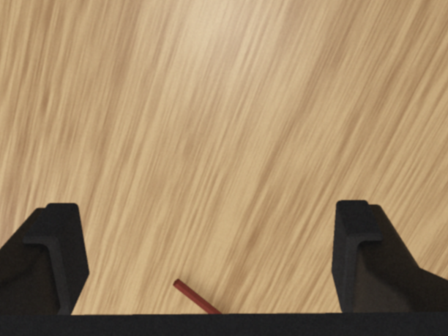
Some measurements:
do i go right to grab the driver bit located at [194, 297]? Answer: Nope.
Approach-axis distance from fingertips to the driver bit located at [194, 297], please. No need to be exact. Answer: Approximately 12 centimetres.
